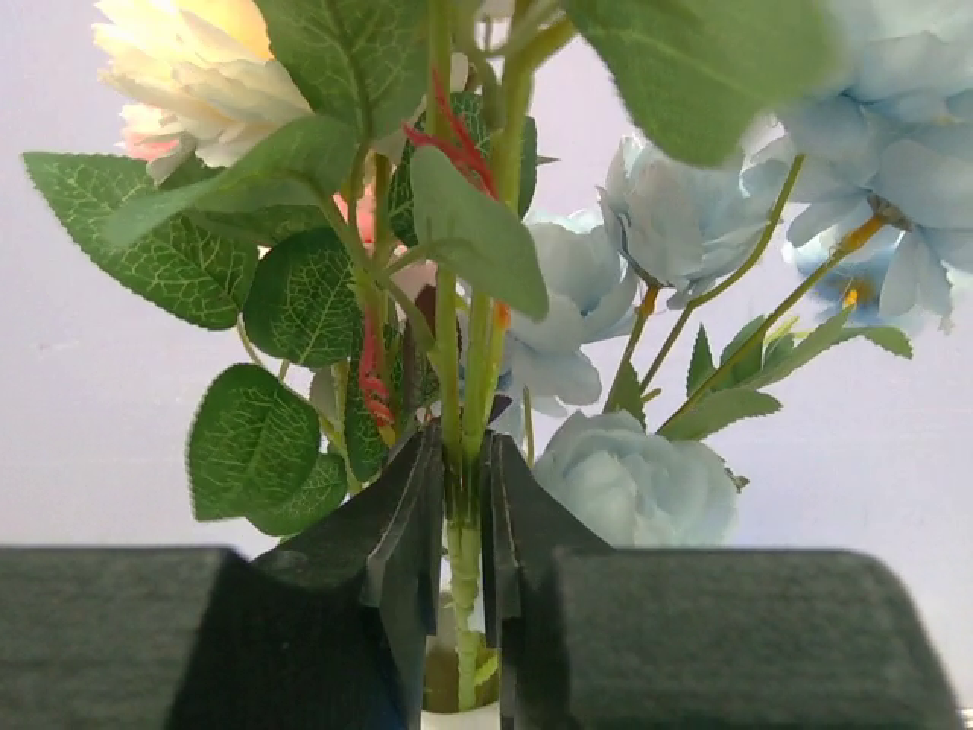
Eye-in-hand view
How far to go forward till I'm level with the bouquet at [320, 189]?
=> 0.018 meters
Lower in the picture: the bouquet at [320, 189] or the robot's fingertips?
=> the robot's fingertips
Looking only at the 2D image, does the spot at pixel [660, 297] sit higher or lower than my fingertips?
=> higher
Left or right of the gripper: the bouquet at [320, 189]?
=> left
